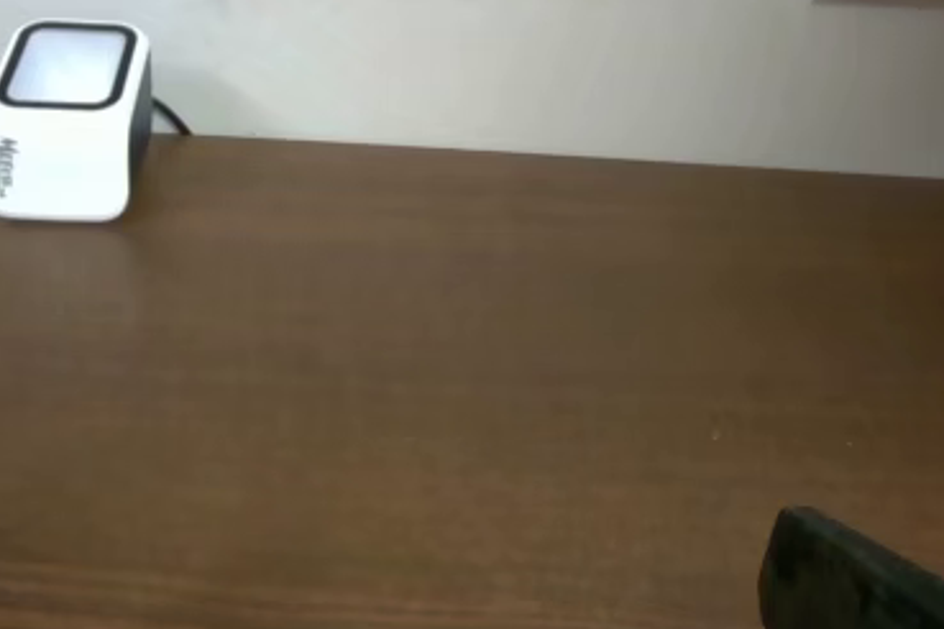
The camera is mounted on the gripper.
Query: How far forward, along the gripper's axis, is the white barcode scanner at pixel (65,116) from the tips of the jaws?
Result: around 39.1 centimetres
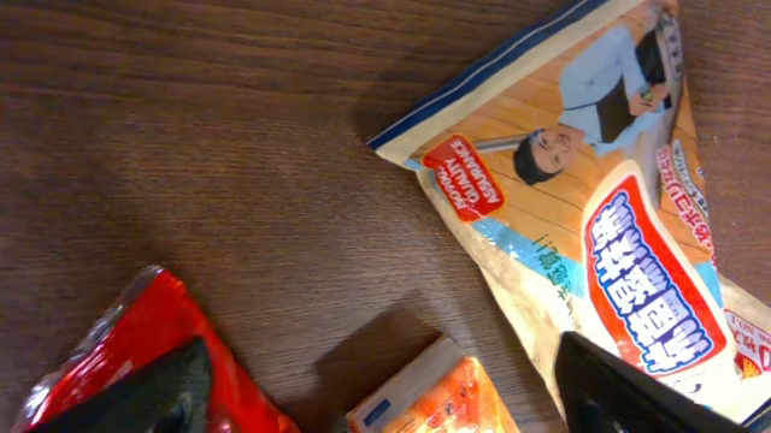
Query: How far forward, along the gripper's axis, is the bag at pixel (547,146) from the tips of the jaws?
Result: around 6.0 centimetres
